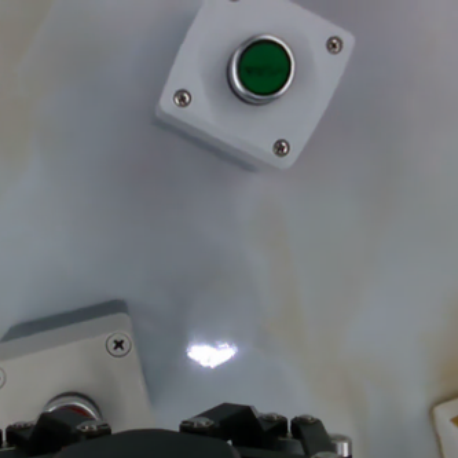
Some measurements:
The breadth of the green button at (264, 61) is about 0.9 inches.
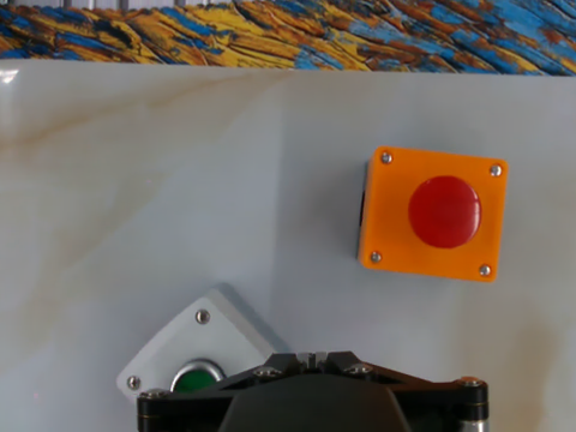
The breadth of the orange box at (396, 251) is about 3.2 inches.
